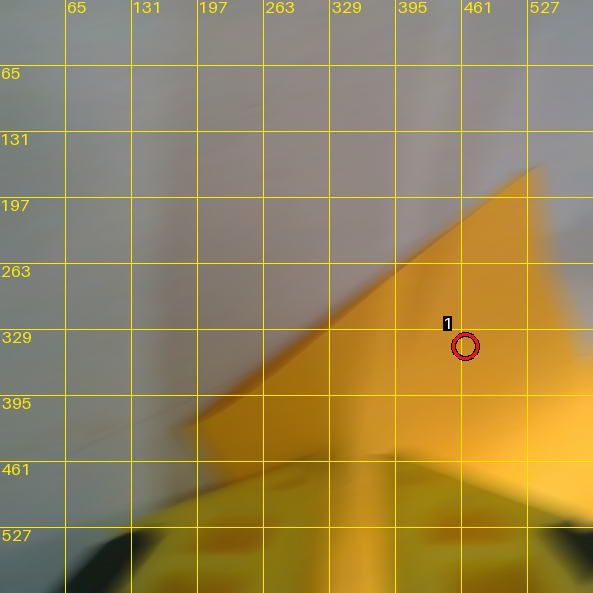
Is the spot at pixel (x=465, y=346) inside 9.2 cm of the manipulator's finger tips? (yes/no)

Yes.

